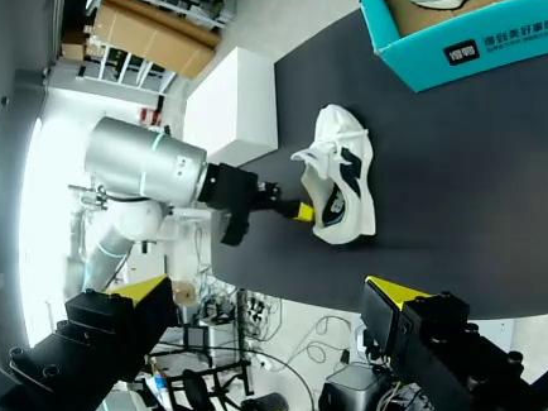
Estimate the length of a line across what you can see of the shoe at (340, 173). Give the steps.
Physical span ≈ 13.8 cm
Opposite edges: (303, 184), (370, 165)
Apparent span = √((370 - 303)² + (184 - 165)²) = 70 px
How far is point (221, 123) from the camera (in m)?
0.71
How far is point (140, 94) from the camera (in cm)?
457.7
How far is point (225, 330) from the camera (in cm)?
188.8
